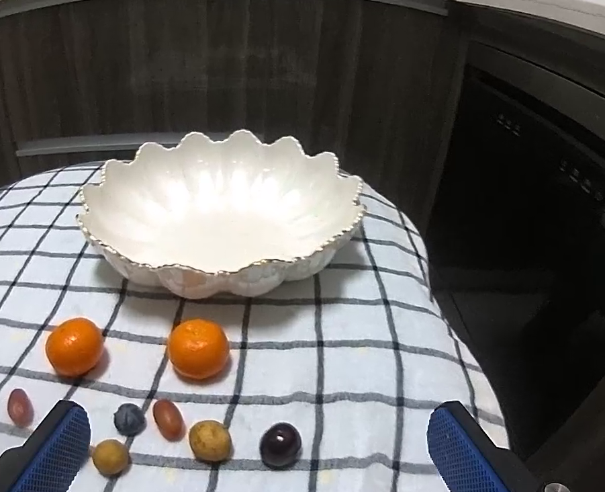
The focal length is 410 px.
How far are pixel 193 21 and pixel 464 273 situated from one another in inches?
28.58

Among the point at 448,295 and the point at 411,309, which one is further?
the point at 448,295

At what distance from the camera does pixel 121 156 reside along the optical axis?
83.1cm

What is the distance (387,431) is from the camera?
0.257 m

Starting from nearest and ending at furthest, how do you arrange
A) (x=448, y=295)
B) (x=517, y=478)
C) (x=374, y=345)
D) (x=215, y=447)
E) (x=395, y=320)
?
(x=517, y=478), (x=215, y=447), (x=374, y=345), (x=395, y=320), (x=448, y=295)

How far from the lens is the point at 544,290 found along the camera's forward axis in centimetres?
53.9

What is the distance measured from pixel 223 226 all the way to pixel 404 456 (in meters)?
0.306

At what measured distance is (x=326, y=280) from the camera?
0.393 metres

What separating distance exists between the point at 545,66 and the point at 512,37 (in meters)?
0.110

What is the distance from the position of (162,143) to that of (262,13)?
0.341 meters

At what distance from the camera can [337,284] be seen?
1.279ft

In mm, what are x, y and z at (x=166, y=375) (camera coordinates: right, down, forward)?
(-100, 96, 285)

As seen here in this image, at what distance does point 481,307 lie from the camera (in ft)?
2.375

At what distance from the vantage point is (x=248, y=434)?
0.822 ft

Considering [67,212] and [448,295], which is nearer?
[67,212]

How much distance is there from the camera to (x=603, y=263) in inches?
16.26

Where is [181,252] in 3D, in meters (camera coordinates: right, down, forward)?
(-0.121, 0.006, 0.405)
